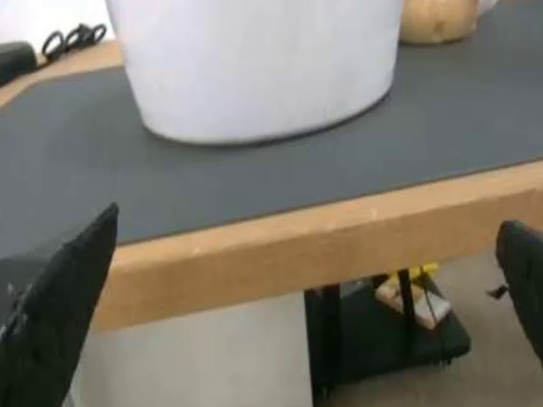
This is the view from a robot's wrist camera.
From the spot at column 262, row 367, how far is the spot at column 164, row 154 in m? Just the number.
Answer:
0.849
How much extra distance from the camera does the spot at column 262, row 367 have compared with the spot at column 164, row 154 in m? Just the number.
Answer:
0.788
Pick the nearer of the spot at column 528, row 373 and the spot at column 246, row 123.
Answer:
spot at column 246, row 123
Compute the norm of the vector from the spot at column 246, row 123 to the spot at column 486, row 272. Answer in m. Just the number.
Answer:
1.454
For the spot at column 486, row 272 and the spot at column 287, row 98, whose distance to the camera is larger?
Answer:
spot at column 486, row 272
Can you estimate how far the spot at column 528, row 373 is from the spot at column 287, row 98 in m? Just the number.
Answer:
1.185
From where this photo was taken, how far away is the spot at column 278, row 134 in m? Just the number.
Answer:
0.276
